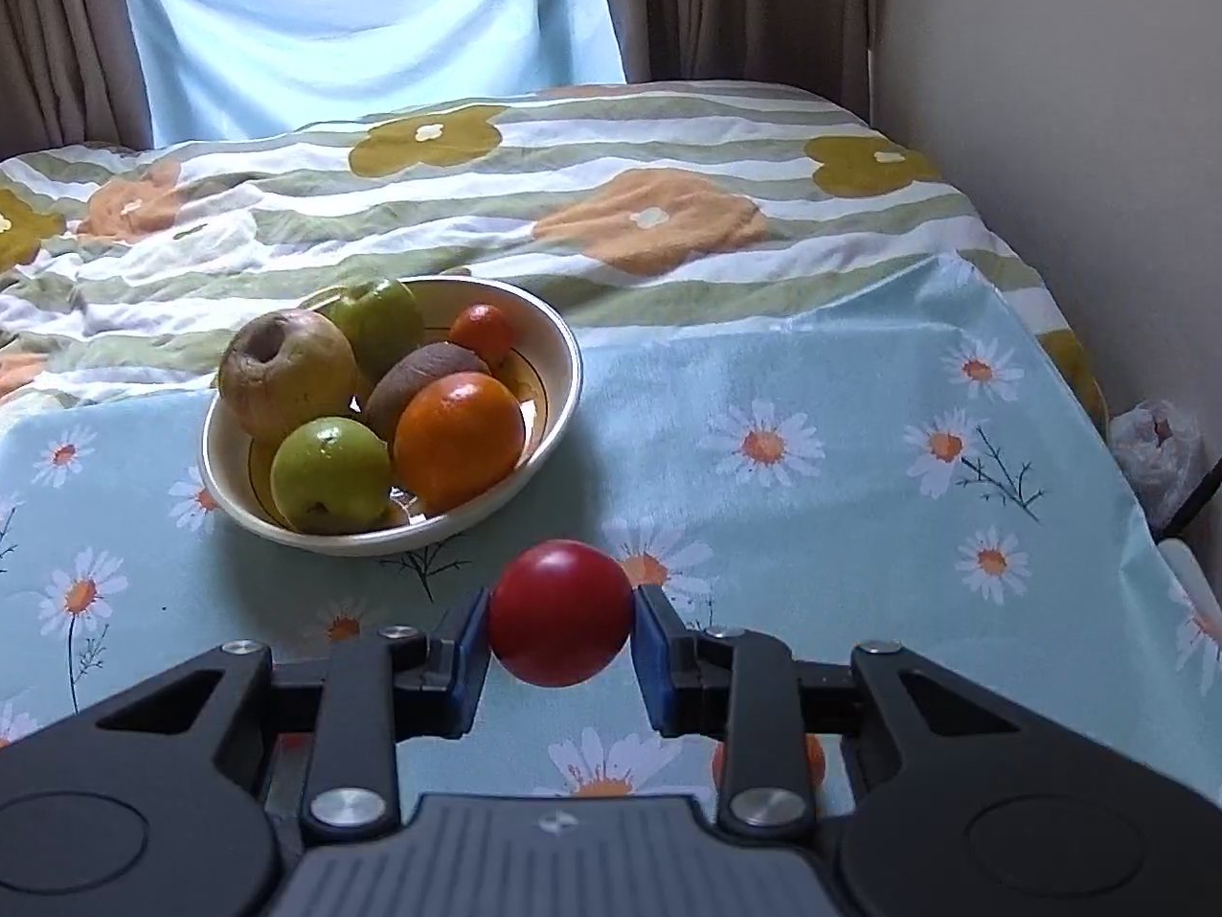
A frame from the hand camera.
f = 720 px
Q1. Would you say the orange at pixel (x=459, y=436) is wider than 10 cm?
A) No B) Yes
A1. A

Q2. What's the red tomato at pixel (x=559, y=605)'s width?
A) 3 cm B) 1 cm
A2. A

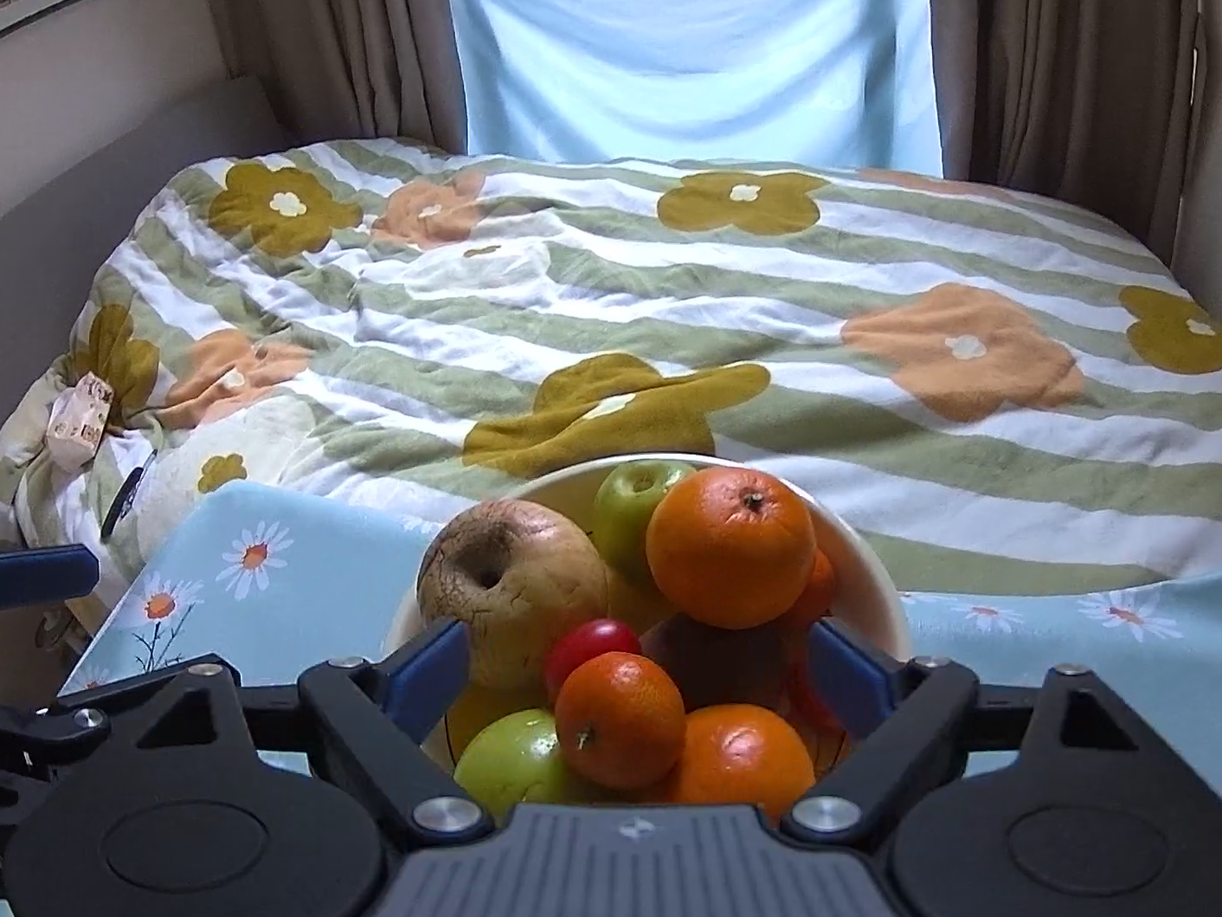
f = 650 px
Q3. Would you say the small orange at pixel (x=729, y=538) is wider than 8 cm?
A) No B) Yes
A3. A

